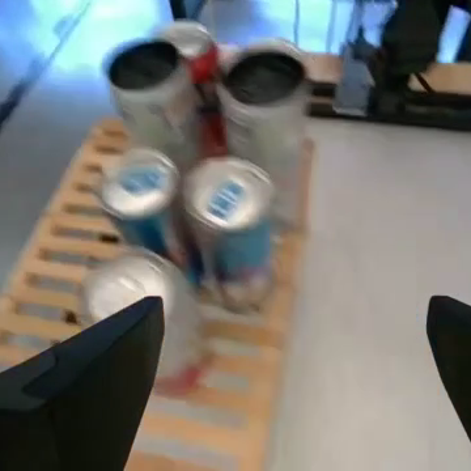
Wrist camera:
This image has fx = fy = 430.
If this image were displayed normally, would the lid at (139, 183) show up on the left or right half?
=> left
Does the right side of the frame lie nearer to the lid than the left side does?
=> no
